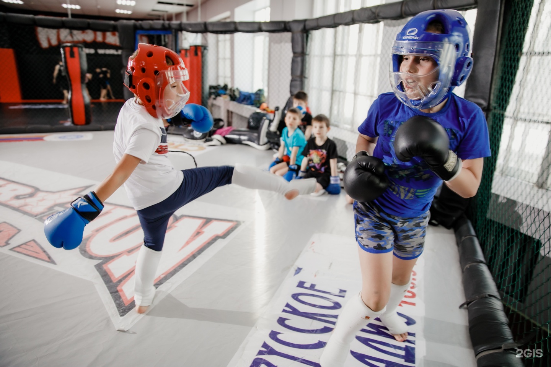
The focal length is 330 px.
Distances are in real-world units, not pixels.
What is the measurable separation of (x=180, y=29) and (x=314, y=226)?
15.1 ft

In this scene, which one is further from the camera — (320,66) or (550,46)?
(320,66)

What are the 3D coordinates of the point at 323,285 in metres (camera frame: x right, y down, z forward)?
(0.27, 0.57, 1.89)

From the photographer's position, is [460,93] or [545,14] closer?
[545,14]

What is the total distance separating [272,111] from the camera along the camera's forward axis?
19.3 ft

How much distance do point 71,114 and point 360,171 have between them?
18.3 ft

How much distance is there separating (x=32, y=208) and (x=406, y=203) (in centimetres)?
285

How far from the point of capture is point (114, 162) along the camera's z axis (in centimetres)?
410

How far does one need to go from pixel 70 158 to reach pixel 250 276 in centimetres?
323

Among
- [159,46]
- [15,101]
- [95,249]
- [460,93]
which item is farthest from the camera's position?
[15,101]

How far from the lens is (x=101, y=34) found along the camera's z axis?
12.4 metres

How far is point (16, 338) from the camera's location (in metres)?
1.43

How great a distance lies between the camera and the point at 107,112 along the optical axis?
8742mm

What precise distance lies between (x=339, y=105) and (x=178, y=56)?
4.09 metres

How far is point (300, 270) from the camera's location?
2.02m

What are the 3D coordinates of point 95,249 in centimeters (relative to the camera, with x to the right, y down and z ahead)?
(-116, 43, 216)

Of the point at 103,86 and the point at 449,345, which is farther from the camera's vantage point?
the point at 103,86

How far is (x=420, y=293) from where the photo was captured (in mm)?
1860

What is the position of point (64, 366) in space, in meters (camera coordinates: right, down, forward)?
(-0.82, 0.72, 1.31)

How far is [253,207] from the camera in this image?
9.66 ft

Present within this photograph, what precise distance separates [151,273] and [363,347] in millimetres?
1020

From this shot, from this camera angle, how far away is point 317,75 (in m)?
5.49

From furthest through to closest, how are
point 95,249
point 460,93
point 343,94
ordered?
point 343,94
point 460,93
point 95,249
